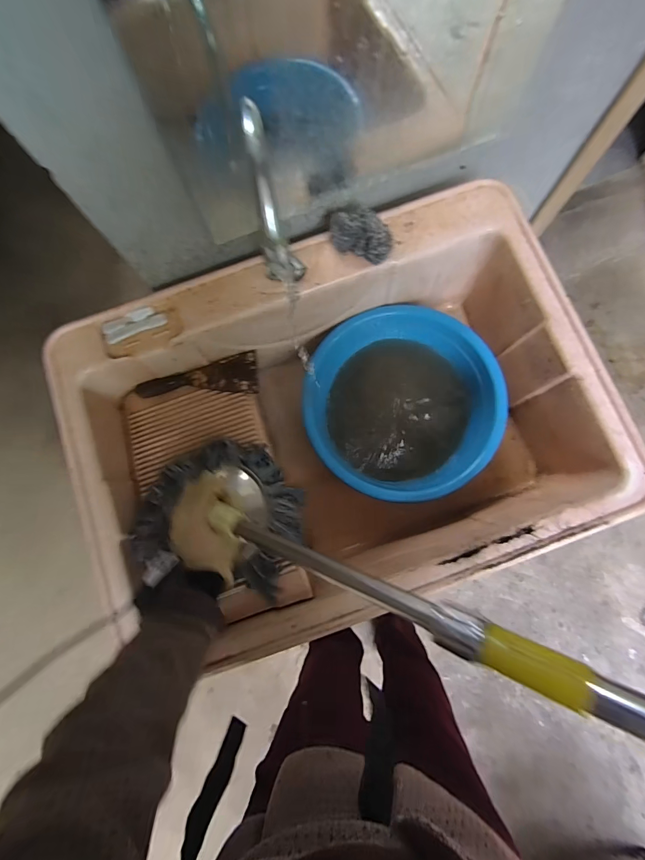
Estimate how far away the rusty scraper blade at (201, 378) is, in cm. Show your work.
Edges: (135, 388), (258, 383)
Physical size ≈ 22.0 cm
Size in the image = √((258 - 135)² + (388 - 383)²) = 123 px
Focal length ≈ 390 px
Depth = focal length × physical size / size in the image = 390 × 22.0 / 123 = 69.8 cm
